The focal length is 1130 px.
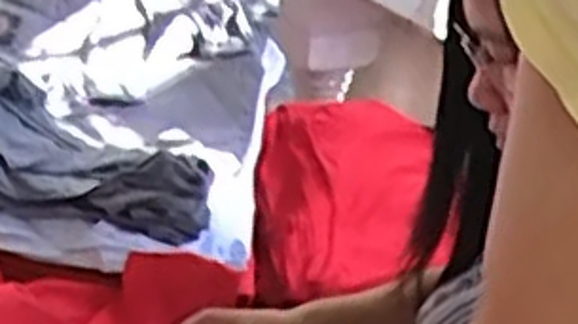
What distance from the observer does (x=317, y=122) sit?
4.718 feet

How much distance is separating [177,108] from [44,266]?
299 mm

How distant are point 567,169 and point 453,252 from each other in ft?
2.216

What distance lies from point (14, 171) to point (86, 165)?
7.1cm

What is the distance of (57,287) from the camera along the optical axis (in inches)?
39.87

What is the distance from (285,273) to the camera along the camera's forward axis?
1289mm

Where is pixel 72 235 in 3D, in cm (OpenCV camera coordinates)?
(-20.5, 7.0, 106.1)

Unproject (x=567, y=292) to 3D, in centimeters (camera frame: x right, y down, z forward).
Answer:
(7.7, 3.6, 32.5)

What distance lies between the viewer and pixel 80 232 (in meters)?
1.056

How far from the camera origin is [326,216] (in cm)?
130.0

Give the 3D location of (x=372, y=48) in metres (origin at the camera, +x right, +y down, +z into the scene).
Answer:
(0.127, -0.175, 1.745)

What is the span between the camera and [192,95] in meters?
1.318

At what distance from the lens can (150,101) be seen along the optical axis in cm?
129.8

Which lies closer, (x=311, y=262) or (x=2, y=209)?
(x=2, y=209)

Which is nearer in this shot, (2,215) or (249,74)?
(2,215)

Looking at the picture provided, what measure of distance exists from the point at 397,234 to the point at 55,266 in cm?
40.1

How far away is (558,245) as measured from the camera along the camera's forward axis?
1.048ft

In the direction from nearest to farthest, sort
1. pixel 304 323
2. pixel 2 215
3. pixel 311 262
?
pixel 304 323 → pixel 2 215 → pixel 311 262

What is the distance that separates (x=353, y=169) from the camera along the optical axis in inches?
52.70

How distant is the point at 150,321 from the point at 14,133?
24.7 centimetres

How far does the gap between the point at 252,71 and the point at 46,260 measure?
0.381 metres

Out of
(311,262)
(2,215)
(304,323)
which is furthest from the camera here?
(311,262)
